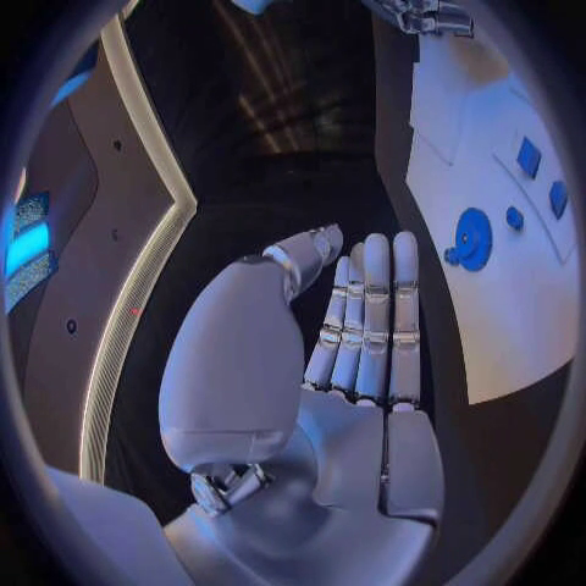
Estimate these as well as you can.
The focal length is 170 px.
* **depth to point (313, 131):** 75.6 centimetres
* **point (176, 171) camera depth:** 121.9 centimetres
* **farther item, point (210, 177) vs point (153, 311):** point (210, 177)
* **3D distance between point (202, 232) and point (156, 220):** 52.3 centimetres
